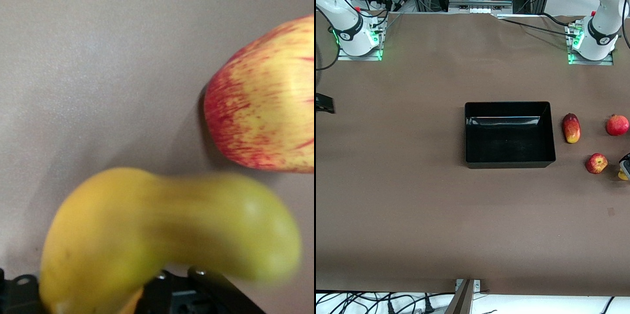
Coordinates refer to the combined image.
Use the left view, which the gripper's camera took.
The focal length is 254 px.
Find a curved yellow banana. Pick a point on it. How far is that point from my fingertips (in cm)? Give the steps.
Where the fingertips would meet: at (109, 255), depth ≈ 16.4 cm
Curved yellow banana: at (163, 242), depth ≈ 13.4 cm
Forward = object depth - fingertip depth = 13.4 - 16.4 = -3.0 cm
Right of the fingertips ≈ 3.0 cm
Down from the fingertips ≈ -1.8 cm
Distance = sqrt(forward^2 + right^2 + down^2) = sqrt((-3.0)^2 + 3.0^2 + (-1.8)^2) = 4.6 cm
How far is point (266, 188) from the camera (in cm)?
15.8
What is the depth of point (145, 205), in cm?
13.5
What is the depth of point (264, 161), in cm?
10.8
